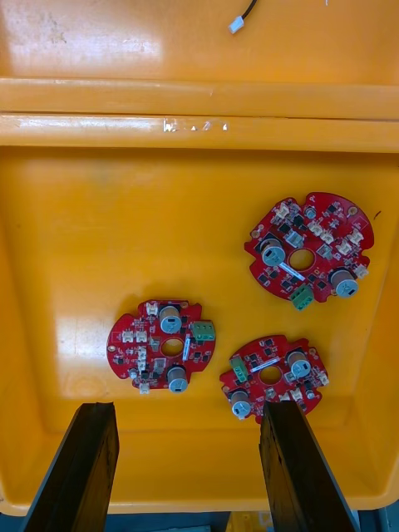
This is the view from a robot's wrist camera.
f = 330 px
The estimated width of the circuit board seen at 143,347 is 9 centimetres.
